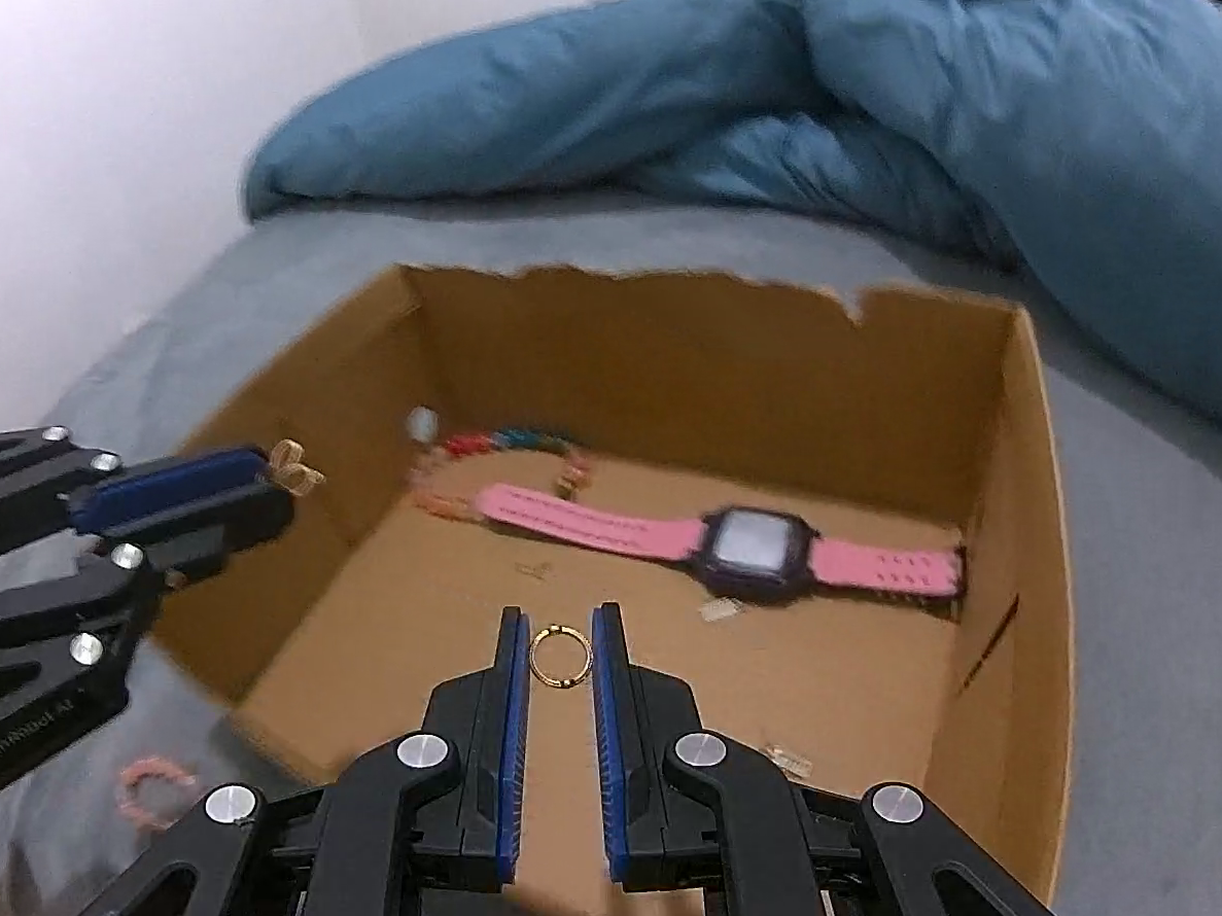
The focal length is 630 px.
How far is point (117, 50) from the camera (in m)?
0.964
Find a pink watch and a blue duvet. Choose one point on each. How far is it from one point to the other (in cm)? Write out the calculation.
Pink watch: at (744, 553), depth ~ 25.2 cm
Blue duvet: at (784, 93), depth ~ 48.0 cm
Gap in the image plane ~ 40.3 cm
Depth gap = 48.0 - 25.2 = 22.8 cm
Total distance = sqrt(gap in the image plane**2 + depth gap**2) = sqrt(40.3**2 + 22.8**2) = 46.3 cm
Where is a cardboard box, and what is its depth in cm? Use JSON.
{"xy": [899, 423], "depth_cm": 23.9}
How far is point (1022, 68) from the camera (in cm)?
22.2
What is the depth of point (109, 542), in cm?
12.6
